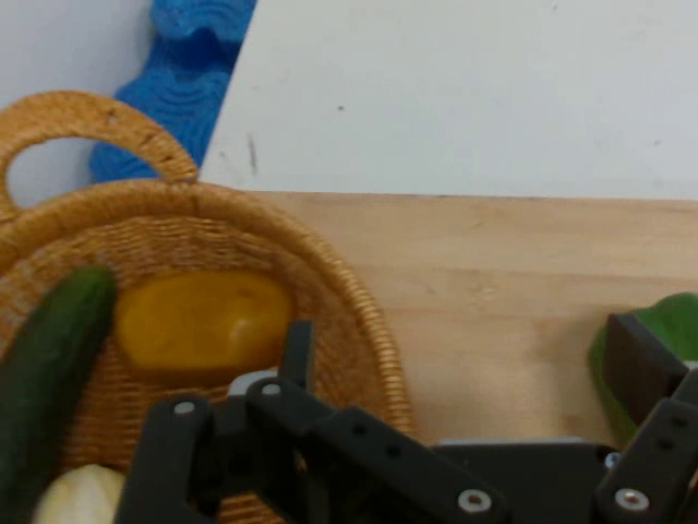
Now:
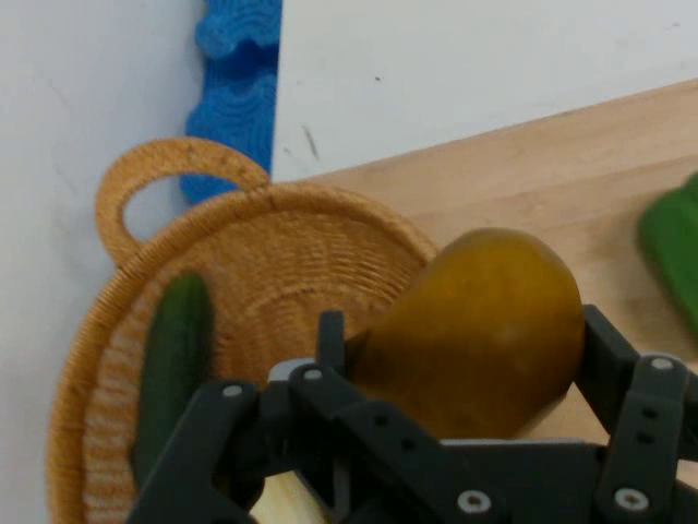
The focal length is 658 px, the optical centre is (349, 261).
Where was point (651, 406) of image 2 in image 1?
on the gripper
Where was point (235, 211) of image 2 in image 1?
[147, 202]
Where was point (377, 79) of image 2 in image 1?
[340, 108]
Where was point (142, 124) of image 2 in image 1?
[62, 82]
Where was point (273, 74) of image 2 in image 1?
[226, 73]
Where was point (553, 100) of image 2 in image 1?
[523, 182]
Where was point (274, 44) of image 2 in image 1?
[236, 42]
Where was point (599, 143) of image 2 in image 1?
[565, 238]
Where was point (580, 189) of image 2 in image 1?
[536, 282]
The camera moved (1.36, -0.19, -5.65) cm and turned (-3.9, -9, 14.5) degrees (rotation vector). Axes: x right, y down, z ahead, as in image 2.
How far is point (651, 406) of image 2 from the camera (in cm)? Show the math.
In image 1: it moves with the camera, so can't triangulate
Depth by eye: about 12.0 cm
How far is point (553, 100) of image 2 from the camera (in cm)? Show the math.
In image 1: (523, 182)
Lens distortion: small
Without the rotation = (523, 182) rotated by (3.9, 9, -14.5) degrees = (608, 73)
Shift in x = 608 - 553 = 55 px
Pixels from centre = 608 - 349 = 259 px
Depth = (focal length * move right - pixels from centre * move ahead) / shift = (658 * 1.36 - 259 * (-5.65)) / 55 = (894.88 - (-1463.35)) / 55 = 2358.23 / 55 = 42.9 cm
